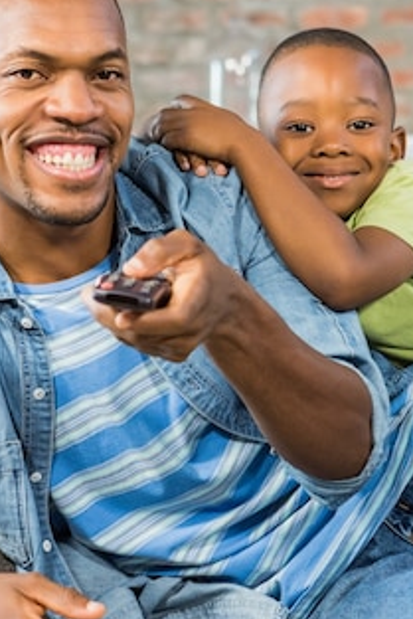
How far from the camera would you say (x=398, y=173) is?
2.07 meters

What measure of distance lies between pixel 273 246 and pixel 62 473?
358mm

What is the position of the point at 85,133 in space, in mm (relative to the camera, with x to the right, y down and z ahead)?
(-130, -189, 1639)

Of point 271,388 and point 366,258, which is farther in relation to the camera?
point 366,258

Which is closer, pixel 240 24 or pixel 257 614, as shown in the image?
pixel 257 614

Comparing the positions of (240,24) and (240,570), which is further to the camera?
(240,24)

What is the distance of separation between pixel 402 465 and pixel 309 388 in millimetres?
331

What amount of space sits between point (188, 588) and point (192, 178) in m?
0.48

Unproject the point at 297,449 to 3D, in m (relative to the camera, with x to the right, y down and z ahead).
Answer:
(0.09, 0.14, 1.55)

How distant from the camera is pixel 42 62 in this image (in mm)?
1652

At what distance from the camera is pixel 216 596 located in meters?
1.77

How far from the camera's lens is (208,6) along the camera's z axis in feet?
15.3

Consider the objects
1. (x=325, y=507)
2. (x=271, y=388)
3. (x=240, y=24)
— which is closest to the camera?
(x=271, y=388)

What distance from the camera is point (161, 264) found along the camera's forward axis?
52.8 inches

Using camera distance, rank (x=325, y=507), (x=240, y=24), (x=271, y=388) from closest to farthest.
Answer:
(x=271, y=388)
(x=325, y=507)
(x=240, y=24)

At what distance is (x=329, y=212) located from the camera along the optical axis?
181cm

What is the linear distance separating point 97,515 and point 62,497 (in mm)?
47

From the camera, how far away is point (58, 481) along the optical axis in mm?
1745

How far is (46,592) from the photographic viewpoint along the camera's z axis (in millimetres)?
1481

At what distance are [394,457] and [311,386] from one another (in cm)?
32

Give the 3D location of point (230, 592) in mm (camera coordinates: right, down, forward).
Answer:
(27, 323, 1762)

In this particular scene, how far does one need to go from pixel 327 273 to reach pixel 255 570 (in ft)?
1.15

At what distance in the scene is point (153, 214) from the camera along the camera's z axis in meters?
1.81
